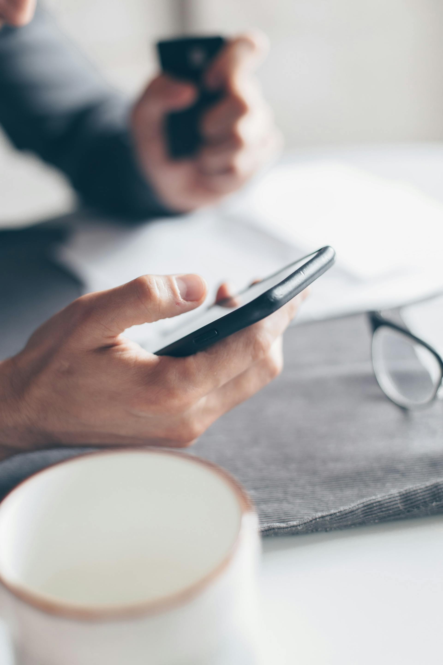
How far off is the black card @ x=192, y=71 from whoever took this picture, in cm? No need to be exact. 59cm
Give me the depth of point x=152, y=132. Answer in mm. 635mm
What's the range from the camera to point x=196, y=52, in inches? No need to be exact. 23in
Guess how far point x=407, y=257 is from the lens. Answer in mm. 484mm
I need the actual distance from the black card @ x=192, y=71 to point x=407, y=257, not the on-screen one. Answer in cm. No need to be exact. 22cm
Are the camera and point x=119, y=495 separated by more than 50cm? no
